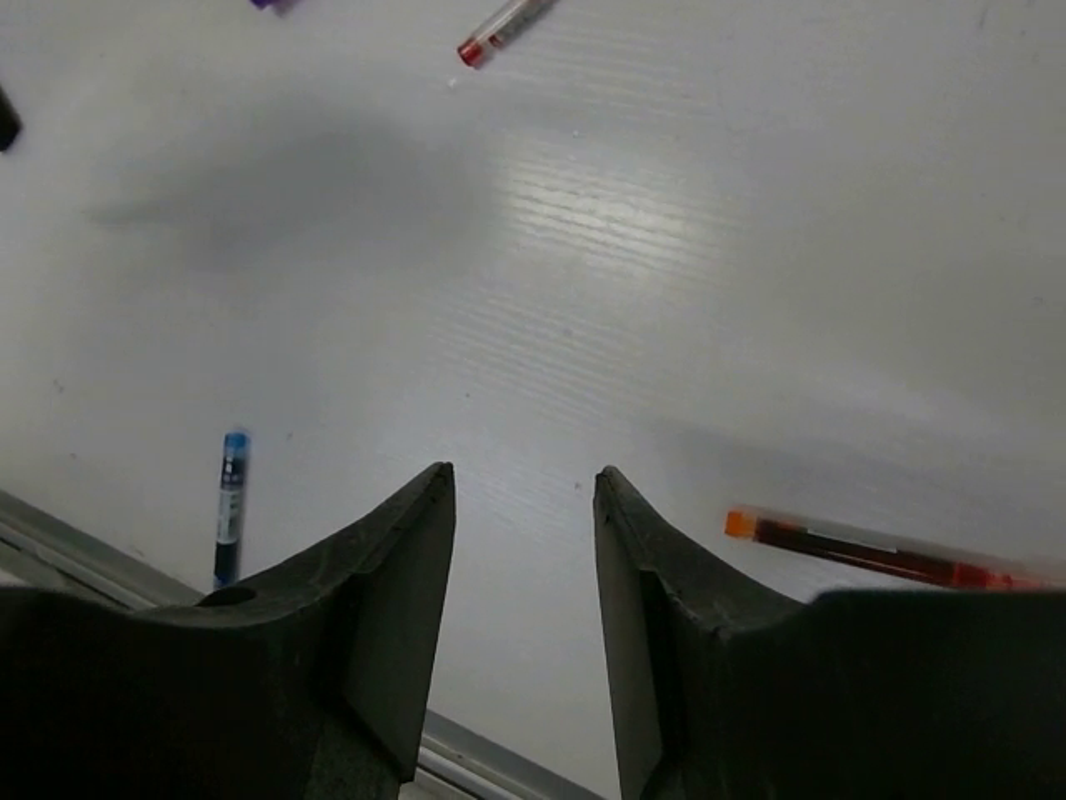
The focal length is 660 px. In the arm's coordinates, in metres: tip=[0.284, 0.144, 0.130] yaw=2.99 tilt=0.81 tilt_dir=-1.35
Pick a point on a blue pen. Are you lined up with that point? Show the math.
Blue pen: at (235, 449)
Going straight down, the gripper lands at: (640, 409)
Error right in the image ≈ -0.202 m
Error up in the image ≈ -0.031 m
Image right, in the arm's axes = (cos(yaw), sin(yaw)) = (cos(2.99), sin(2.99)) = (-0.989, 0.151)
Image up, in the arm's axes = (-sin(yaw), cos(yaw)) = (-0.151, -0.989)
Move = error right × image right + error up × image up = -0.202 × (-0.989, 0.151) + (-0.031) × (-0.151, -0.989) = (0.204, 0.000) m
Goal = tip + move = (0.284, 0.144) + (0.204, 0.000) = (0.488, 0.144) m
Length of the move = √(0.204² + 0.000²) = 0.204 m
Lined up (within 0.02 m)? 0.204 ≥ 0.02, so no
